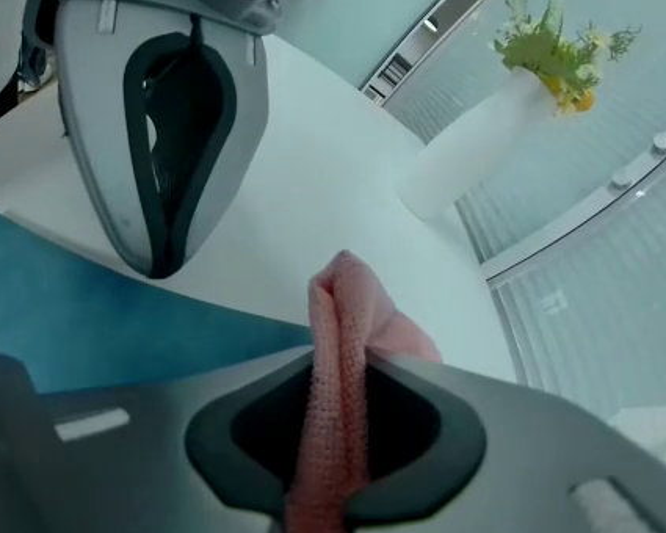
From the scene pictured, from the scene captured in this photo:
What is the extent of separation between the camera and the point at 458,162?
0.852 feet

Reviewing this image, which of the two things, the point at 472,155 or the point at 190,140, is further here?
the point at 472,155

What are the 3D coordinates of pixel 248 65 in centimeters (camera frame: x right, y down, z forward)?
(-4.0, -8.9, 8.0)

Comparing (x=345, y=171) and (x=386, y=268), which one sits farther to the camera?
(x=345, y=171)

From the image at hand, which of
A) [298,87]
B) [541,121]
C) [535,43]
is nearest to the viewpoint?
[535,43]

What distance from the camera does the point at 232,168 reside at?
0.091 m

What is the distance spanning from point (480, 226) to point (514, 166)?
0.499 feet

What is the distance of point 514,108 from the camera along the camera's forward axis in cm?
19.2

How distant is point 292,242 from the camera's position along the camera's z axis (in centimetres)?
16.7

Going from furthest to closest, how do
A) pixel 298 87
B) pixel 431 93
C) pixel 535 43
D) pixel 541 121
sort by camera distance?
pixel 431 93 → pixel 298 87 → pixel 541 121 → pixel 535 43

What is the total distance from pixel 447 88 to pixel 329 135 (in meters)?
0.738

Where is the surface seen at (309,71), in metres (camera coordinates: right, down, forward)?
(-0.051, -0.377, 0.366)

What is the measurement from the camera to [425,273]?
256 millimetres

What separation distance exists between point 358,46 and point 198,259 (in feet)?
6.776

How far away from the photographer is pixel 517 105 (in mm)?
188

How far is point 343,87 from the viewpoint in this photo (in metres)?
0.444

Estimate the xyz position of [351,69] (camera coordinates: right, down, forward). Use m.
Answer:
(0.138, -1.560, 1.490)

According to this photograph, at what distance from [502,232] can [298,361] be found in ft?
1.475

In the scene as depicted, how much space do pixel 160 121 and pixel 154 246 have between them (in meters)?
0.069

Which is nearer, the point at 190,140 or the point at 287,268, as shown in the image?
the point at 190,140

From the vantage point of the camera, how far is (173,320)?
3.89 inches

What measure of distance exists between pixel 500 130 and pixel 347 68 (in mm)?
1899

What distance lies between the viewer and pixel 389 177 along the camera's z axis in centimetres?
32.4
